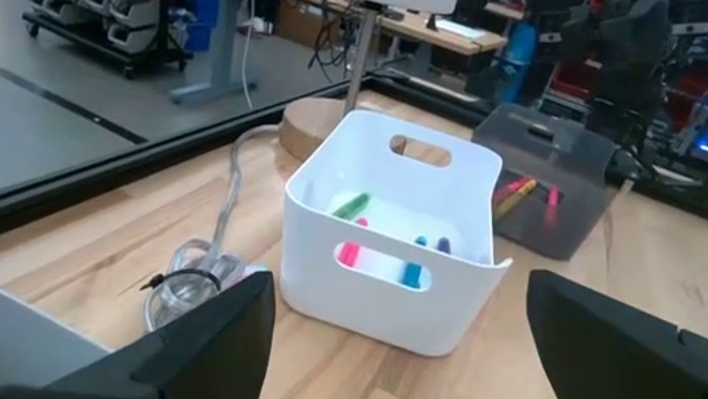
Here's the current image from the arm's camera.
closest to lens, the surface at (206, 186) or the surface at (67, 259): The surface at (67, 259).
shallower of the surface at (464, 186) and the surface at (199, 316): The surface at (199, 316).
depth of the surface at (34, 67): 2727 mm.
